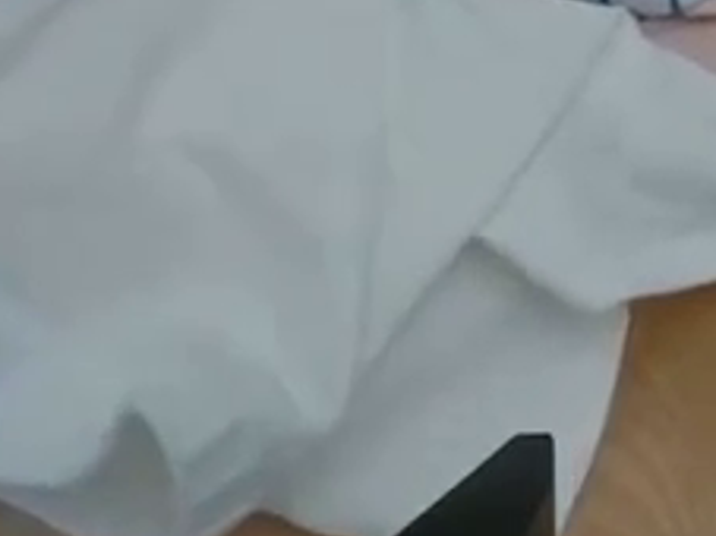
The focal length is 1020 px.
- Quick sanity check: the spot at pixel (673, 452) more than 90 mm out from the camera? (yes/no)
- Yes
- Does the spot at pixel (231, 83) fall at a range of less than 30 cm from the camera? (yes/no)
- Yes
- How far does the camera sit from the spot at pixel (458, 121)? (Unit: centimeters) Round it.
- The depth of the spot at pixel (458, 121) is 24 cm.
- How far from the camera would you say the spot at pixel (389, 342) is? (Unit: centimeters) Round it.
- Looking through the camera, the spot at pixel (389, 342) is about 21 cm away.
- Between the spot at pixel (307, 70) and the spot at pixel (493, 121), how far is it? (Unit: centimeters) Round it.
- The spot at pixel (493, 121) and the spot at pixel (307, 70) sit about 4 cm from each other.
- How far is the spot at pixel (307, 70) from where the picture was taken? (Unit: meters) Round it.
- The spot at pixel (307, 70) lies at roughly 0.23 m from the camera.
